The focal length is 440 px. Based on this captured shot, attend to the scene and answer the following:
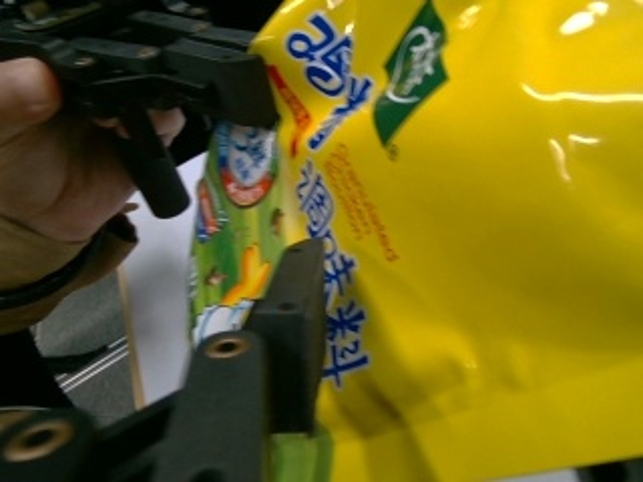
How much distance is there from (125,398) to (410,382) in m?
1.320

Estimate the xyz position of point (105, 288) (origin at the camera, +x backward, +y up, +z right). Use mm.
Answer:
(-1633, -169, -766)

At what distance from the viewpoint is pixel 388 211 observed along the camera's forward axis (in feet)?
0.360

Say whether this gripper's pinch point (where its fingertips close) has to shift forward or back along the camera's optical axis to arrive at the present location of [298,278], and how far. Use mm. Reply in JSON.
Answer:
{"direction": "back", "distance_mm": 23}

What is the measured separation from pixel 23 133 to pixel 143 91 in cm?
7.8

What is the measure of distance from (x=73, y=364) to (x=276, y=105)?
4.760 feet

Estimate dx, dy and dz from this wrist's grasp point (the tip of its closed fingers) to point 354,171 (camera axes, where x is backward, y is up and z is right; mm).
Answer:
(-4, 25, -10)

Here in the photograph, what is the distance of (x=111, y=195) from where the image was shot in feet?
0.847

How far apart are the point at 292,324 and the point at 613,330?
0.055m

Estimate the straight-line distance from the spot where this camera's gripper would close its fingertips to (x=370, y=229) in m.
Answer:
0.012

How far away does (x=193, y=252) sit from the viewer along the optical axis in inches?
7.56

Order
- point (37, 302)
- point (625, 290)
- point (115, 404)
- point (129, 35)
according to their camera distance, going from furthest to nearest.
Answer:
1. point (115, 404)
2. point (37, 302)
3. point (129, 35)
4. point (625, 290)

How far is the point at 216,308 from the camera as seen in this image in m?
0.170

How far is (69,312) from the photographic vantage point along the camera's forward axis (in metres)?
1.596

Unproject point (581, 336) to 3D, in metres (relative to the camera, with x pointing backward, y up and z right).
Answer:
(-0.072, -0.017, 0.046)

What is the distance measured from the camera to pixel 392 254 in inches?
4.35

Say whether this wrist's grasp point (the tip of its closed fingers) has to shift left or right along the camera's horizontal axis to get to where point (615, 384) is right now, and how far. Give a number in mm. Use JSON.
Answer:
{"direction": "right", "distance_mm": 30}

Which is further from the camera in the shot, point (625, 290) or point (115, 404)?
point (115, 404)

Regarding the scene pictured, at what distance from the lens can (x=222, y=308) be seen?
167mm

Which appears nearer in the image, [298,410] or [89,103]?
[298,410]

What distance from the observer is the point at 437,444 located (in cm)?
8.7

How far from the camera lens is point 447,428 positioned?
0.086m

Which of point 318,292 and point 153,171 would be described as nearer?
point 318,292

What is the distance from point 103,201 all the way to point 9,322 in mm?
130

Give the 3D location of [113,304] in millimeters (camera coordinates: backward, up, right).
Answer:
(-1547, -215, -700)

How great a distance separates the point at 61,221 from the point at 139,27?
0.392ft

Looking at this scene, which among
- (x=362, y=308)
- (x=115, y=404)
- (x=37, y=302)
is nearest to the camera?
(x=362, y=308)
